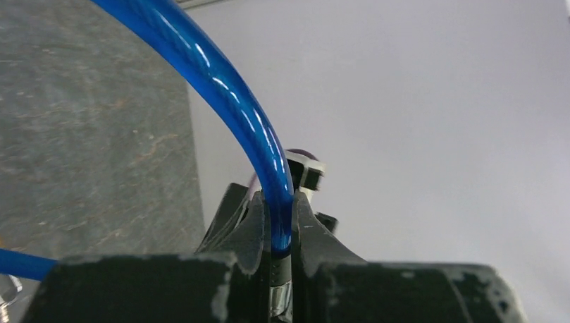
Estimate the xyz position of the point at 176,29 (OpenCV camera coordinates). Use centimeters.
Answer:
(-2.8, -3.4, 7.8)

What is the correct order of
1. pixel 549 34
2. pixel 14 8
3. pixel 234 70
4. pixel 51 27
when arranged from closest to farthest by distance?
pixel 234 70, pixel 14 8, pixel 51 27, pixel 549 34

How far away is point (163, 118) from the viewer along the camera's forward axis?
655 millimetres

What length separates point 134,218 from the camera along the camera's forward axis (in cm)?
51.6

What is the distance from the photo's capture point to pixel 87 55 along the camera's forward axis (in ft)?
1.531

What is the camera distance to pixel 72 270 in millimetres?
33

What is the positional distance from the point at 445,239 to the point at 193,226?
1.973 feet

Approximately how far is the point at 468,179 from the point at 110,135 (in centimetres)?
75.9

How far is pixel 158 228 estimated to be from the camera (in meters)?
0.577

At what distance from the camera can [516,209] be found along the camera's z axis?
700 mm

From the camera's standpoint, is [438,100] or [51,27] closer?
[51,27]

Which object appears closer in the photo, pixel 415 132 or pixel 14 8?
pixel 14 8

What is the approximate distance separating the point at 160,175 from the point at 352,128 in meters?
0.462

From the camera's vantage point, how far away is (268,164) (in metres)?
0.107

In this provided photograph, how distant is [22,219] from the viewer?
1.102 ft

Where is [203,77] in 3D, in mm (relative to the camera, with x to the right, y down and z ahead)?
(-22, -23, 84)

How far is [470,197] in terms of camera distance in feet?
2.359

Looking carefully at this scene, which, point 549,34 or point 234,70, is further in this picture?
point 549,34

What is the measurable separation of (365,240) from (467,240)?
9.39 inches

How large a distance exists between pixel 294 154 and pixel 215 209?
52.5cm

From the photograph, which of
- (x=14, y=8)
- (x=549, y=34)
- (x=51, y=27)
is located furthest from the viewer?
(x=549, y=34)

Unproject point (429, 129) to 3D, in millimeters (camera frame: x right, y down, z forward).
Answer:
(351, -78, 737)

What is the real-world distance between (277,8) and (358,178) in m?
0.492
